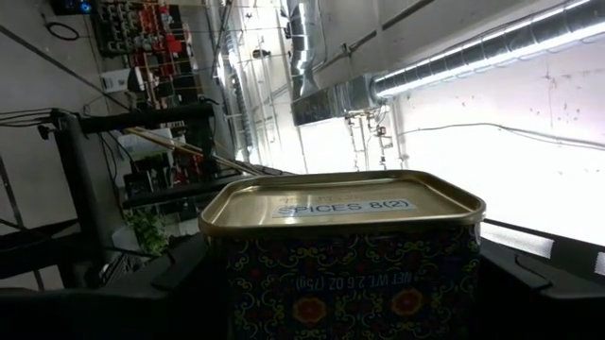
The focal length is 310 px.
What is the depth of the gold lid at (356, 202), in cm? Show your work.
Real size ~ 7.0 cm
Edges: (204, 210), (475, 197)
Size in pixels = sqrt((475 - 204)**2 + (210 - 197)**2) = 271 px
Depth = focal length * real size / size in pixels = 310 * 7.0 / 271 = 8.0 cm
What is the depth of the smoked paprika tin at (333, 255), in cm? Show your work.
Real size ~ 6.0 cm
Edges: (219, 256), (478, 254)
Size in pixels = sqrt((478 - 219)**2 + (256 - 254)**2) = 259 px
Depth = focal length * real size / size in pixels = 310 * 6.0 / 259 = 7.2 cm
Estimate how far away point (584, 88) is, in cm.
159.2
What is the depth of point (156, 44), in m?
5.69
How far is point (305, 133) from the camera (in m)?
4.44
